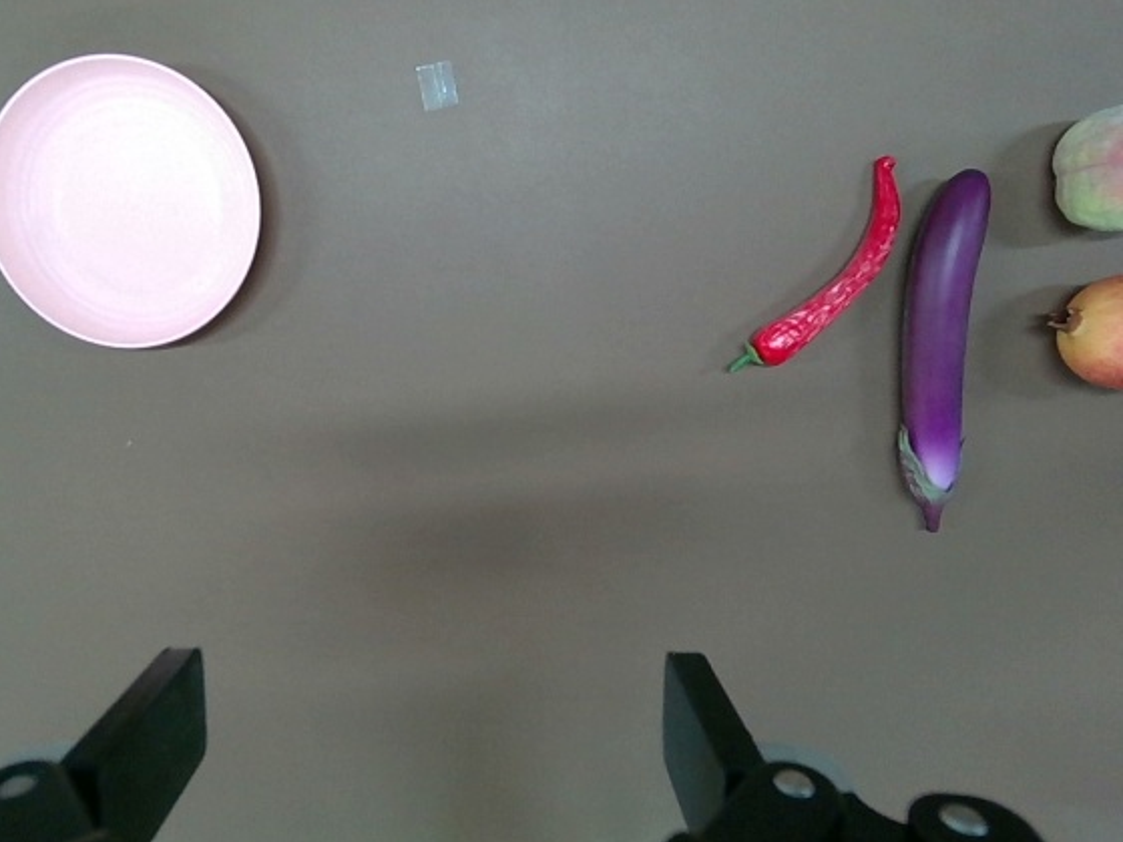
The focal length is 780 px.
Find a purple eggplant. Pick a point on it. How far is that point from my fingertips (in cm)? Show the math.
Where the fingertips would meet: pixel (437, 668), depth ≈ 16.4 cm
Purple eggplant: pixel (943, 336), depth ≈ 51.0 cm
Ahead = object depth − fingertip depth = 51.0 − 16.4 = 34.6 cm
Right of the fingertips ≈ 31.2 cm
Down from the fingertips ≈ -8.7 cm
Total distance = √(ahead² + right² + down²) = √(34.6² + 31.2² + (-8.7)²) = 47.4 cm
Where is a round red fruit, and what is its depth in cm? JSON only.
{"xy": [1091, 332], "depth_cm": 49.9}
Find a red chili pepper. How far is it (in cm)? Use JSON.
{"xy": [840, 294], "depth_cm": 52.3}
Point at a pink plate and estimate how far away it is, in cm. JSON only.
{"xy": [119, 199], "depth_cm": 55.2}
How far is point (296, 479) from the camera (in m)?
0.587
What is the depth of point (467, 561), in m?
0.592
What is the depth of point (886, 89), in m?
0.518
